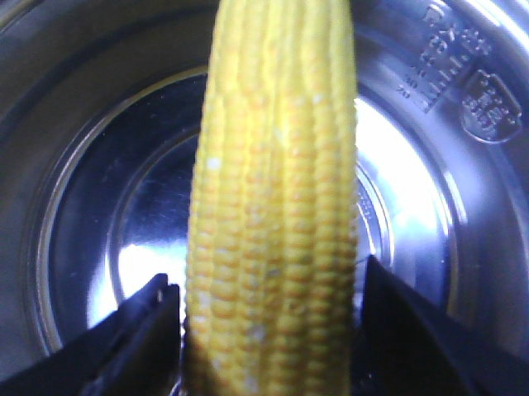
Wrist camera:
end effector tip to the yellow corn cob at pixel column 273, row 233 distance (inches) ... 1.3
